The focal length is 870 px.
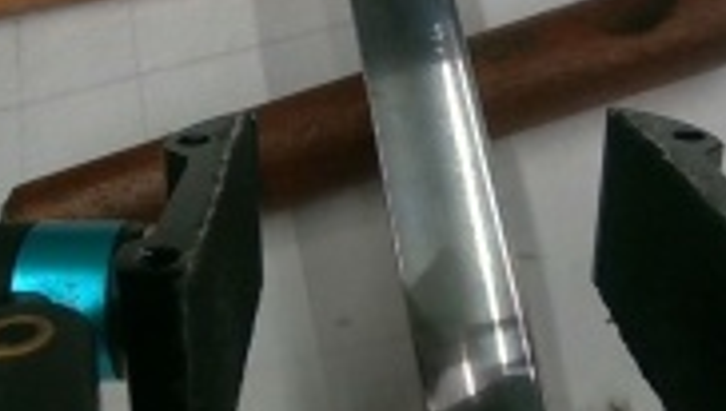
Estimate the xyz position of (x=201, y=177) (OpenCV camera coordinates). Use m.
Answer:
(-0.016, -0.003, 0.087)

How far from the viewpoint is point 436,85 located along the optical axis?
0.430ft

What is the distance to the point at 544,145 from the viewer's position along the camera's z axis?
14.7 cm

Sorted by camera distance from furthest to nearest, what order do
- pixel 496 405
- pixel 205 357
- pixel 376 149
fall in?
pixel 376 149
pixel 496 405
pixel 205 357

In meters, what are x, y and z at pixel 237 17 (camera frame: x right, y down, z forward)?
(-0.024, -0.036, 0.164)

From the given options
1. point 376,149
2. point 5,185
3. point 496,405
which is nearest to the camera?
point 496,405

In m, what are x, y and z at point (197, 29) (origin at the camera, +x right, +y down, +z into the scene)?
(-0.032, -0.034, 0.164)

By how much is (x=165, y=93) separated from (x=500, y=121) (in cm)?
6.3

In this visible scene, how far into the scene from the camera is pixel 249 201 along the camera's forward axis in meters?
0.101

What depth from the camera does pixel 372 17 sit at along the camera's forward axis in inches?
5.39

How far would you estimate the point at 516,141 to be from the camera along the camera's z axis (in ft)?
0.487

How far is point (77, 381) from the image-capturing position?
0.062 metres

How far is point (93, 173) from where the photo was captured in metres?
0.137

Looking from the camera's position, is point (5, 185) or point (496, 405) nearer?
point (496, 405)

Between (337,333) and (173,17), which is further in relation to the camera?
(173,17)

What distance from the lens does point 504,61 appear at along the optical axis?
136mm

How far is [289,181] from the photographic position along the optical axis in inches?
5.50

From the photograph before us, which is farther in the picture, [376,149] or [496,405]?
[376,149]

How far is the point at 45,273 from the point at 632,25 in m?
0.099

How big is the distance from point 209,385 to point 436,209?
0.130ft

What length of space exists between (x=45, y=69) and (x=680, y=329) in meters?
0.127

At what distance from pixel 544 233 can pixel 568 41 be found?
31 millimetres

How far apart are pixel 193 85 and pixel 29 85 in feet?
0.107
